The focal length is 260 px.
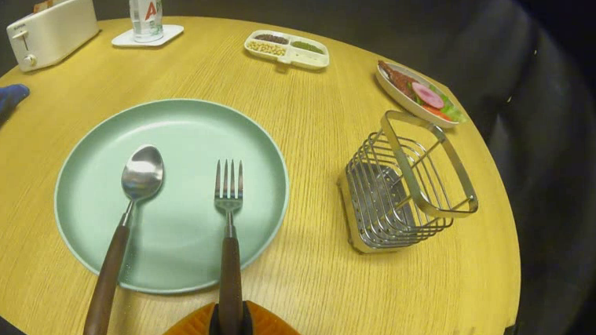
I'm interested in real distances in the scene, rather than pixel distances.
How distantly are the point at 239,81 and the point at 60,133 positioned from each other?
0.840 feet

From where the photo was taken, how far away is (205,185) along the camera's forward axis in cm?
21.5

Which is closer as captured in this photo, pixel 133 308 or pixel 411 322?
pixel 133 308

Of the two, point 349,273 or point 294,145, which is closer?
point 349,273

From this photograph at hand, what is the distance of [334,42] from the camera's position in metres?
0.57

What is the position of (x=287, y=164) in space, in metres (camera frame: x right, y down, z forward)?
(-0.010, -0.004, 0.262)

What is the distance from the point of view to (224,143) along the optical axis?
9.80 inches

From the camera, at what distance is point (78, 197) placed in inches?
6.45

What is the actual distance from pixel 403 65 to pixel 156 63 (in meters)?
0.61

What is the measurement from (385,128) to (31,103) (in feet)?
1.58

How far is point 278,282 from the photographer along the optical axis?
181mm

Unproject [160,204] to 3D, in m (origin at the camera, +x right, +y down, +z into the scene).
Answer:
(-0.114, 0.034, 0.192)

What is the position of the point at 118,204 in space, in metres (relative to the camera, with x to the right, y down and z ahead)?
(-0.150, 0.032, 0.178)

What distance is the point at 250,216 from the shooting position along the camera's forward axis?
20.4 cm

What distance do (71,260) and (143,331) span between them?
0.10m

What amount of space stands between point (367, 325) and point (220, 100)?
0.32 m

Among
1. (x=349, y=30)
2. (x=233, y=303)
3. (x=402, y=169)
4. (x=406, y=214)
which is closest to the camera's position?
(x=233, y=303)

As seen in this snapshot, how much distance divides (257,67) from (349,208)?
11.49 inches

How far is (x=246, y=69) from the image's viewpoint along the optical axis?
1.228 ft

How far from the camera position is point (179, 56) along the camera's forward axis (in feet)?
1.22

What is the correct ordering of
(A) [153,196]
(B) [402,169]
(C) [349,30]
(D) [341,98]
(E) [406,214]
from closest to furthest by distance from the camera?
1. (B) [402,169]
2. (A) [153,196]
3. (E) [406,214]
4. (D) [341,98]
5. (C) [349,30]

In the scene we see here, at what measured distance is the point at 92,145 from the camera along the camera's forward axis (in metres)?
0.19

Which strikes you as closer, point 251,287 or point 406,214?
point 251,287
